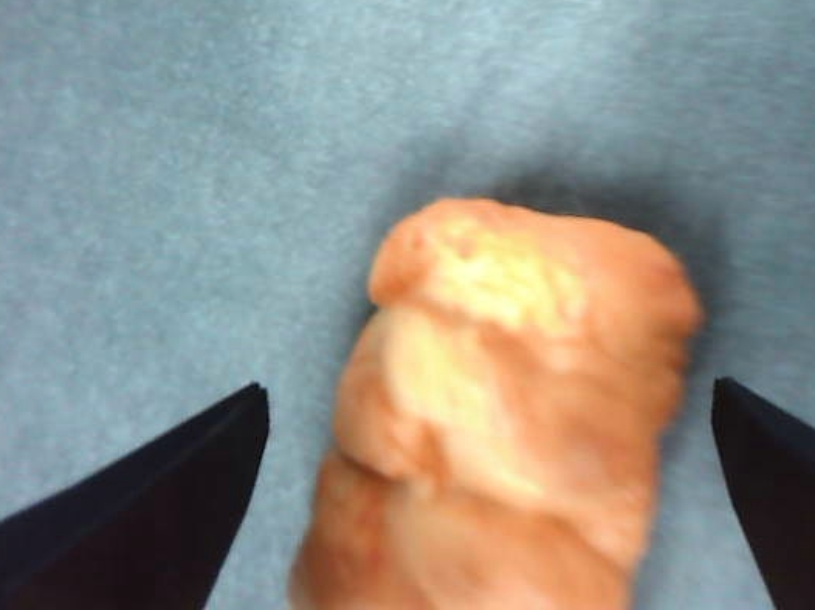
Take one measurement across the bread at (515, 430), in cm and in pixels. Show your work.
Actual size ≈ 5.4 cm
Edges: (338, 387), (657, 465)
Apparent size = √((657 - 338)² + (465 - 387)²) = 328 px
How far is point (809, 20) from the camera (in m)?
0.15
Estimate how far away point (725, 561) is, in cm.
13.8
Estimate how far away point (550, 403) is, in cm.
10.4
